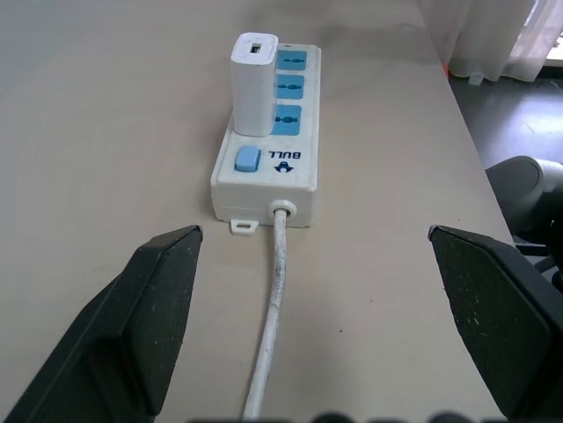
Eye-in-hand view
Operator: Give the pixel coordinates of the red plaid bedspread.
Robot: I'd need a view that shows the red plaid bedspread, and this one doesn't.
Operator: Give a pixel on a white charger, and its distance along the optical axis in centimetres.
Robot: x=253, y=85, 17.8 centimeters
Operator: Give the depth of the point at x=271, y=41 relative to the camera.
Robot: Depth: 18.5 centimeters.
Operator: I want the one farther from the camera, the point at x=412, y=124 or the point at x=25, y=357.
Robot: I'd go with the point at x=412, y=124.
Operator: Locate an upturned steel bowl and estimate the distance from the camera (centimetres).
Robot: I don't see an upturned steel bowl.
